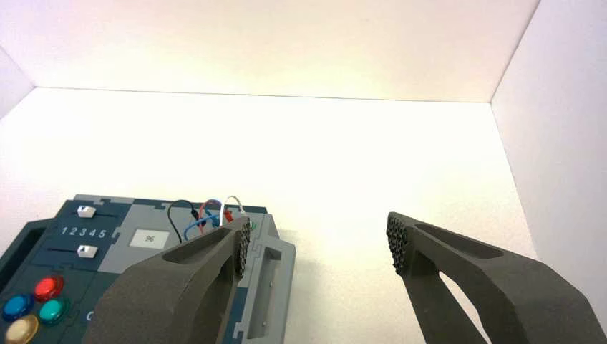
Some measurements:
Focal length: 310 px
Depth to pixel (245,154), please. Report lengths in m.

Looks like 0.582 metres.

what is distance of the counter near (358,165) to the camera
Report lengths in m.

About 0.541 metres from the camera.

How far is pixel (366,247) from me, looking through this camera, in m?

Close to 0.448 metres.

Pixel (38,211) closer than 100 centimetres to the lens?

yes

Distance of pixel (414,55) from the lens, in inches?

21.8 inches.

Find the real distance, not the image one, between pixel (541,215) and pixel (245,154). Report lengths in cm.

Looks like 47.8 centimetres.

